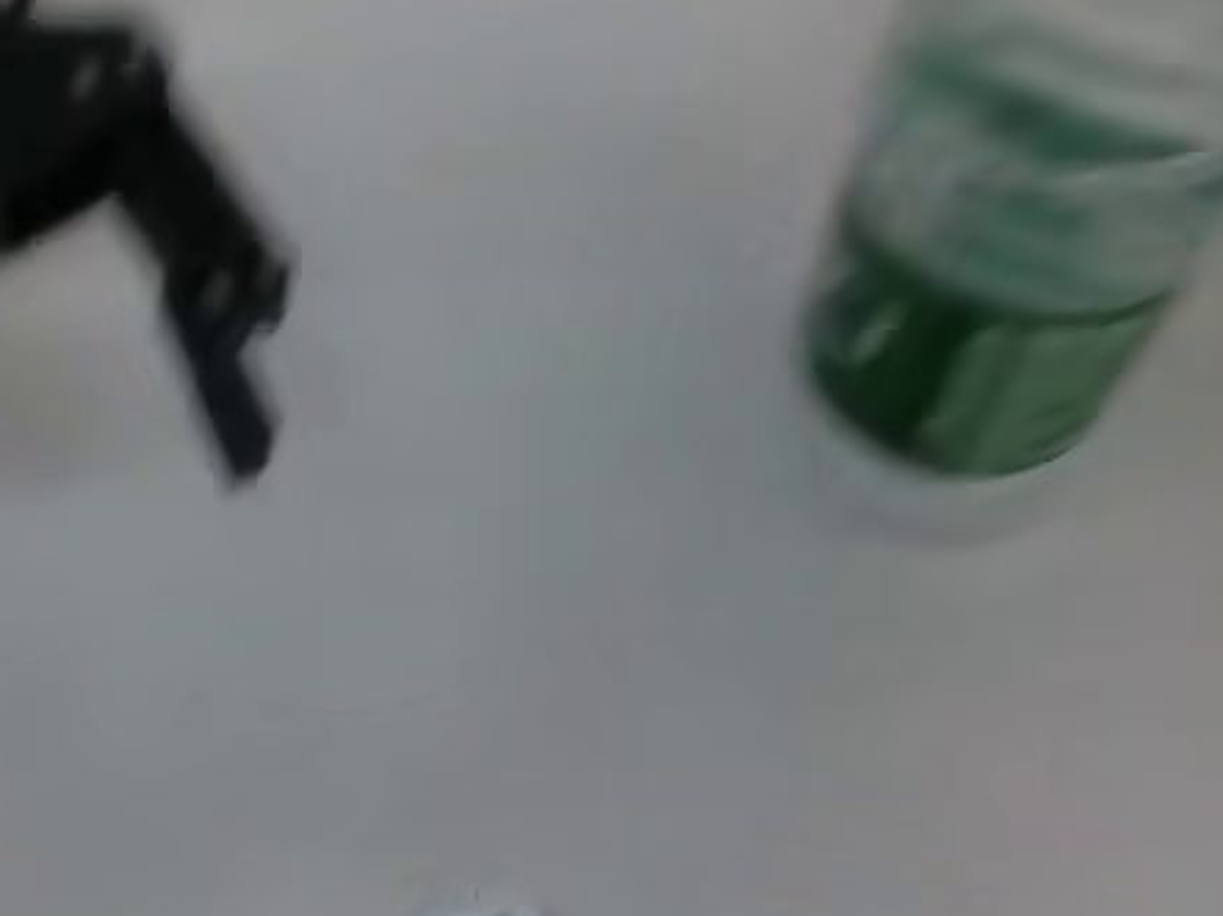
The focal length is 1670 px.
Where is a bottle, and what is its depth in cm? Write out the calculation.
Location: (1063, 139)
Opposite edges: (858, 152), (1195, 254)
Apparent size = √((1195 - 858)² + (254 - 152)²) = 352 px
True size ≈ 5.5 cm
Distance from the camera = focal length × true size / apparent size = 1670 × 5.5 / 352 = 26.1 cm
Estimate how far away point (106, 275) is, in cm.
36.7
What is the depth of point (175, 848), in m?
0.310
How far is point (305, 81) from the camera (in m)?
0.393
